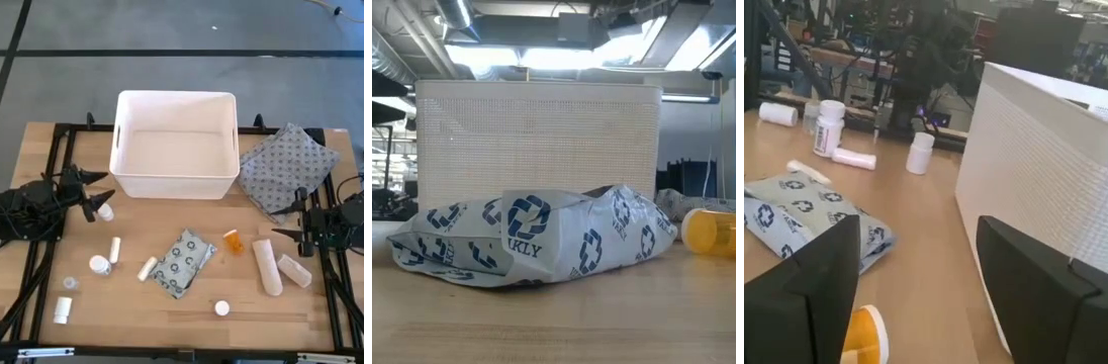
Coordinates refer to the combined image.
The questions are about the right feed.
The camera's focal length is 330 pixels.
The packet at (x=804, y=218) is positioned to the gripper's left.
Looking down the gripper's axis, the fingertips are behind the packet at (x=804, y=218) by 20.6cm.
